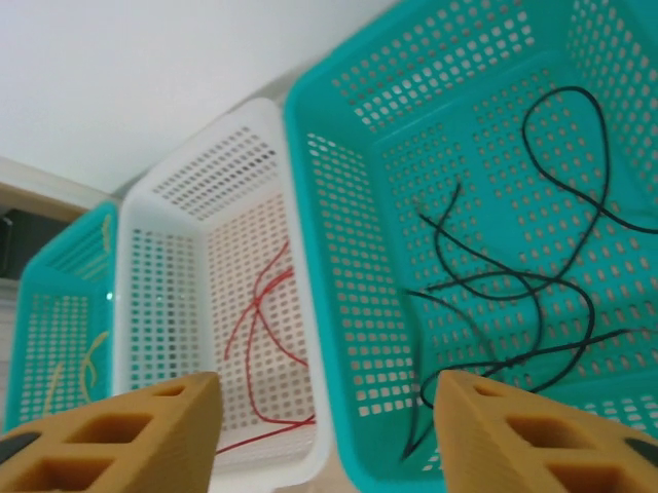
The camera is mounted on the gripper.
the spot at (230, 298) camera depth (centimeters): 50.1
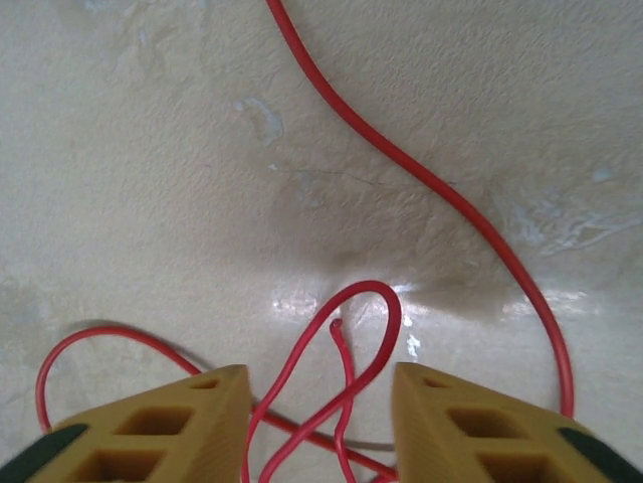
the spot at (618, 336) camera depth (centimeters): 10.0
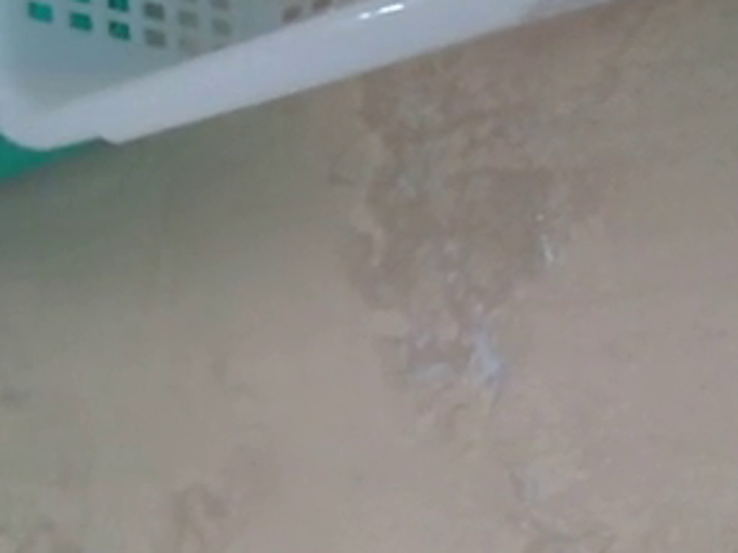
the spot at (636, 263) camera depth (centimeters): 31.3
